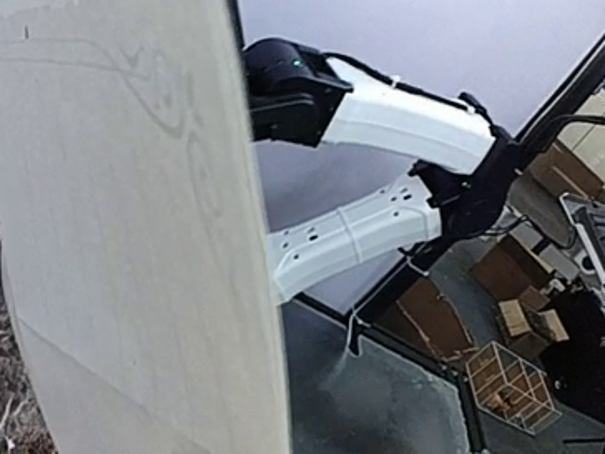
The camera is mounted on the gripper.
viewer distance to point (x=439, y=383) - 93.9 centimeters
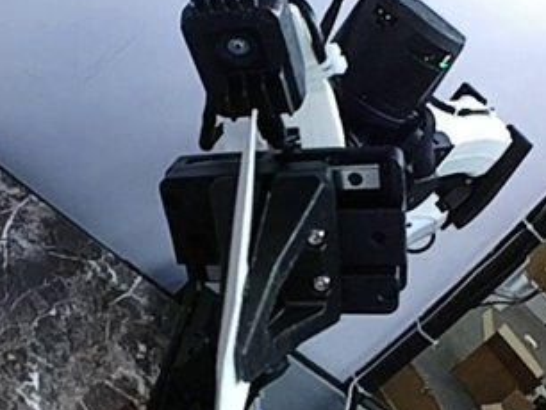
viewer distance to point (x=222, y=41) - 20.3 centimeters
